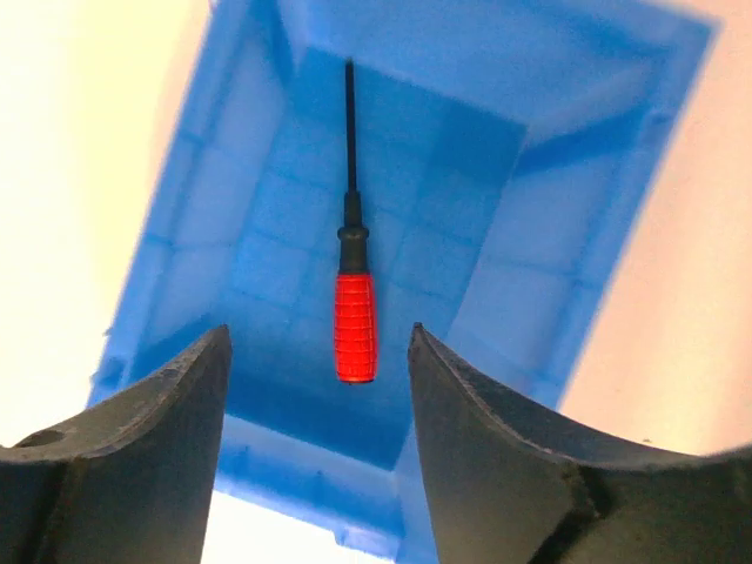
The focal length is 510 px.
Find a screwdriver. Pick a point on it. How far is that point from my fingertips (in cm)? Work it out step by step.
Where the fingertips would meet: pixel (319, 339), depth ≈ 14.9 cm
Screwdriver: pixel (353, 290), depth ≈ 26.0 cm
Ahead = object depth - fingertip depth = 26.0 - 14.9 = 11.1 cm
Right of the fingertips ≈ 1.6 cm
Down from the fingertips ≈ -1.2 cm
Distance = √(ahead² + right² + down²) = √(11.1² + 1.6² + (-1.2)²) = 11.3 cm
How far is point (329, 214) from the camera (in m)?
0.273
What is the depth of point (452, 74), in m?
0.242
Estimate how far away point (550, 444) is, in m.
0.069
